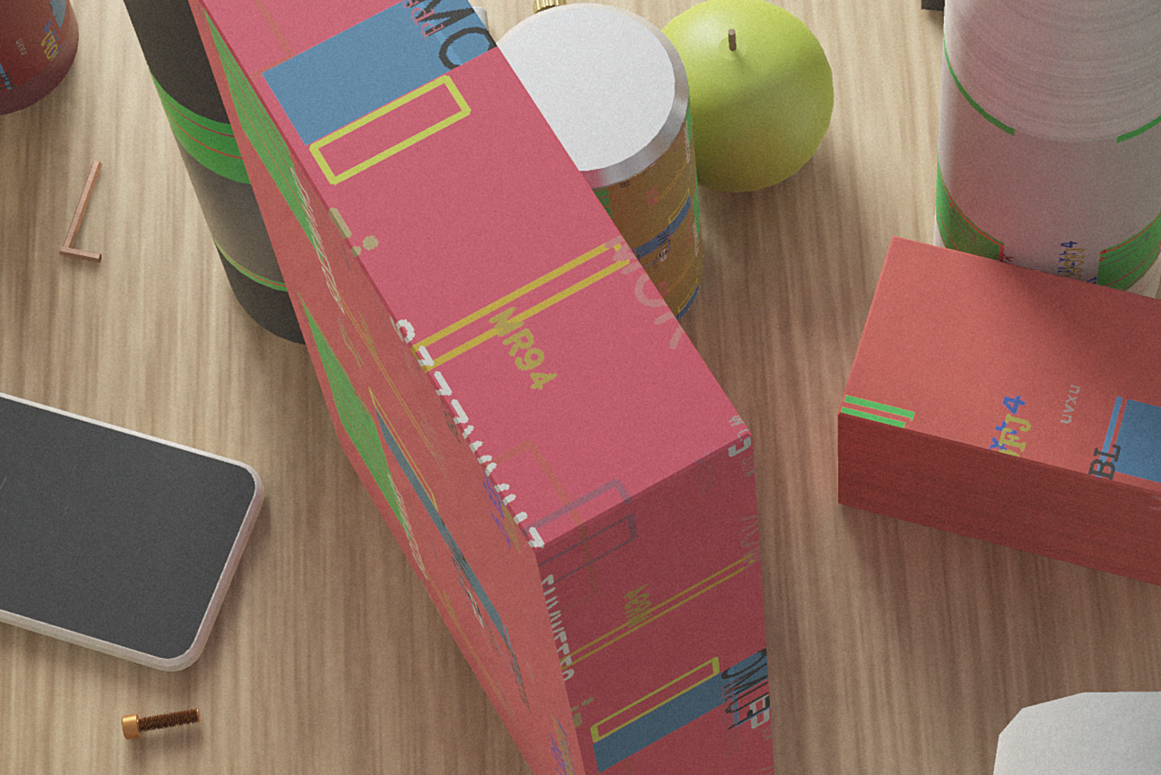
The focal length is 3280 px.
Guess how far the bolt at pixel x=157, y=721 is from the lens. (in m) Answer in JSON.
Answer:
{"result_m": 1.051}
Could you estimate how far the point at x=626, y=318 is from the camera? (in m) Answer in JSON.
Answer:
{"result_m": 0.771}
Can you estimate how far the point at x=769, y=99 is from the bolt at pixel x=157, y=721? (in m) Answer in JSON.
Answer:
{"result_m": 0.283}
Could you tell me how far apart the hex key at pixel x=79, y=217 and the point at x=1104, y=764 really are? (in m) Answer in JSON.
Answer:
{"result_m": 0.715}
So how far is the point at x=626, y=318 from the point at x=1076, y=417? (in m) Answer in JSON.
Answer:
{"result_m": 0.271}
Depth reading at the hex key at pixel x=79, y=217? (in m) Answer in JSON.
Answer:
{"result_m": 1.136}
